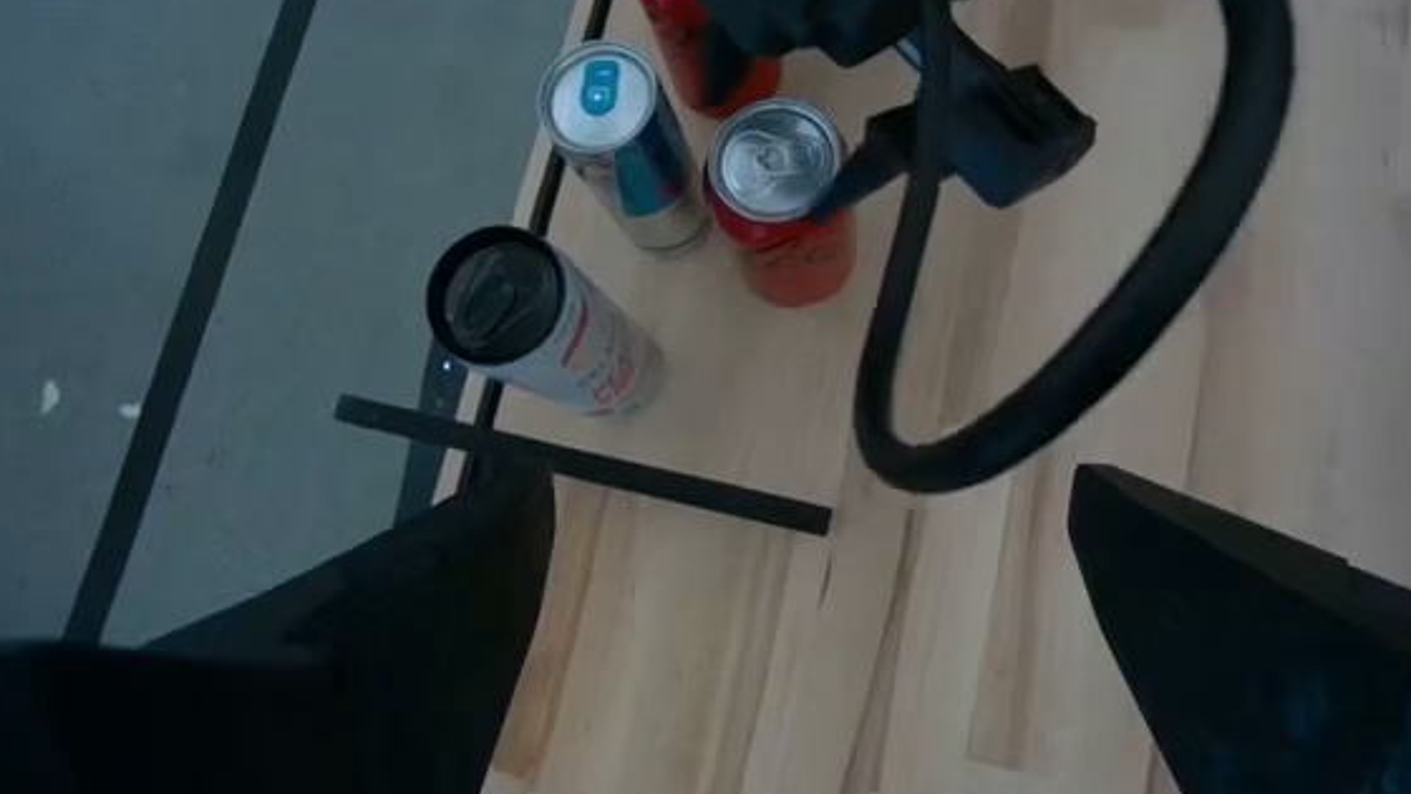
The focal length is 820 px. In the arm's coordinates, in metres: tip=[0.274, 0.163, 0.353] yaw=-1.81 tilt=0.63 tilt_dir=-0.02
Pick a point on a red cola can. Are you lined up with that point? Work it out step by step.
Red cola can: at (774, 157)
Spot straight below the gripper: (889, 568)
Gap right in the image ≈ -0.036 m
Gap up in the image ≈ 0.159 m
Image right, in the arm's axes = (cos(yaw), sin(yaw)) = (cos(-1.81), sin(-1.81)) = (-0.237, -0.972)
Image up, in the arm's axes = (-sin(yaw), cos(yaw)) = (0.972, -0.237)
Move = gap right × image right + gap up × image up = -0.036 × (-0.237, -0.972) + 0.159 × (0.972, -0.237) = (0.163, -0.003) m
New position = tip + move = (0.274, 0.163) + (0.163, -0.003) = (0.437, 0.160) m
Distance to move = √(0.163² + (-0.003)²) = 0.163 m
Lined up (within 0.02 m)? 0.163 ≥ 0.02, so no
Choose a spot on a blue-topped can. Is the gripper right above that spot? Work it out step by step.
Blue-topped can: at (608, 117)
Spot straight below the gripper: (889, 568)
Gap right in the image ≈ -0.103 m
Gap up in the image ≈ 0.178 m
Image right, in the arm's axes = (cos(yaw), sin(yaw)) = (cos(-1.81), sin(-1.81)) = (-0.237, -0.972)
Image up, in the arm's axes = (-sin(yaw), cos(yaw)) = (0.972, -0.237)
Move = gap right × image right + gap up × image up = -0.103 × (-0.237, -0.972) + 0.178 × (0.972, -0.237) = (0.197, 0.058) m
New position = tip + move = (0.274, 0.163) + (0.197, 0.058) = (0.471, 0.221) m
Distance to move = √(0.197² + 0.058²) = 0.205 m
Lined up (within 0.02 m)? 0.205 ≥ 0.02, so no
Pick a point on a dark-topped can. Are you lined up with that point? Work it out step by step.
Dark-topped can: at (522, 318)
Spot straight below the gripper: (889, 568)
Gap right in the image ≈ -0.126 m
Gap up in the image ≈ 0.086 m
Image right, in the arm's axes = (cos(yaw), sin(yaw)) = (cos(-1.81), sin(-1.81)) = (-0.237, -0.972)
Image up, in the arm's axes = (-sin(yaw), cos(yaw)) = (0.972, -0.237)
Move = gap right × image right + gap up × image up = -0.126 × (-0.237, -0.972) + 0.086 × (0.972, -0.237) = (0.113, 0.102) m
New position = tip + move = (0.274, 0.163) + (0.113, 0.102) = (0.387, 0.265) m
Distance to move = √(0.113² + 0.102²) = 0.152 m
Lined up (within 0.02 m)? 0.152 ≥ 0.02, so no
